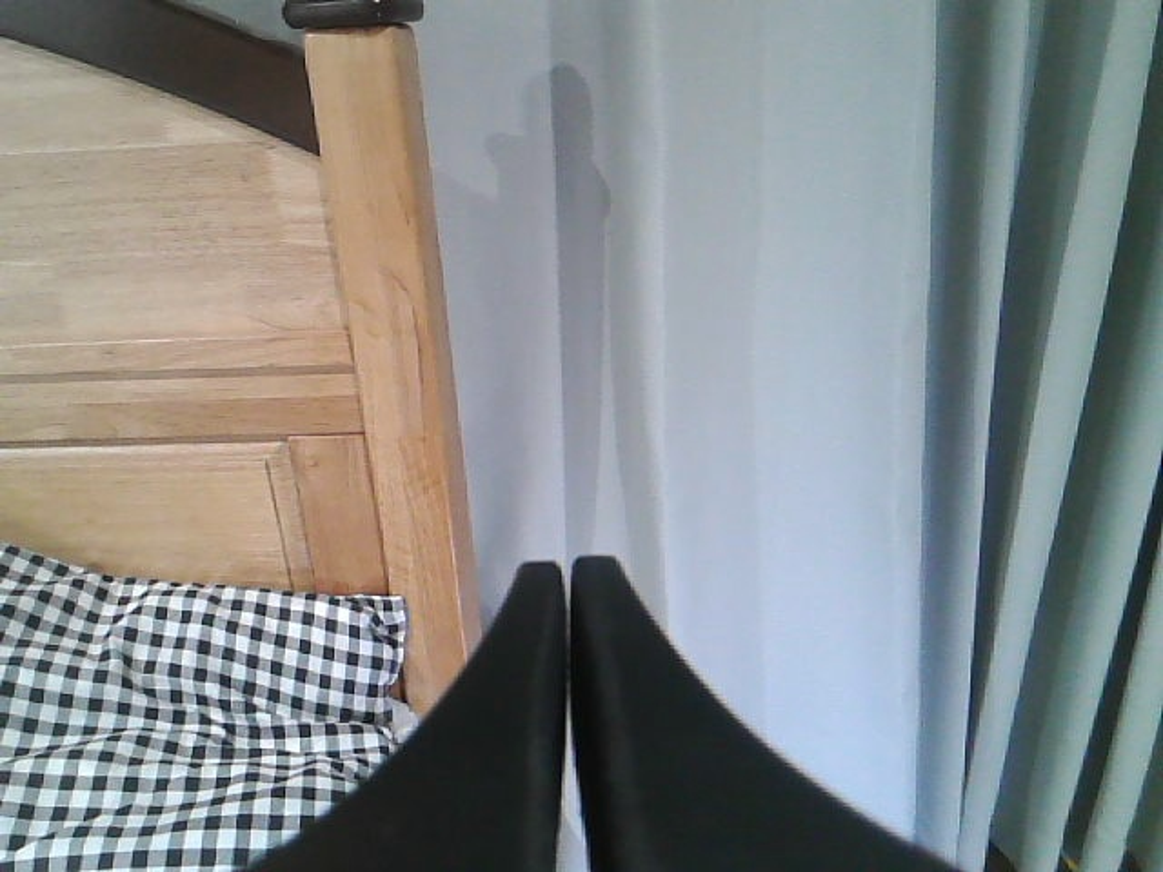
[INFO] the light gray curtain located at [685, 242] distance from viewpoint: 69.7 cm
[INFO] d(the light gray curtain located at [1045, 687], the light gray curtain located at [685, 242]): 65.8 cm
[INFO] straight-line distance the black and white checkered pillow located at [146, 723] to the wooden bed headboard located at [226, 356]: 27.0 cm
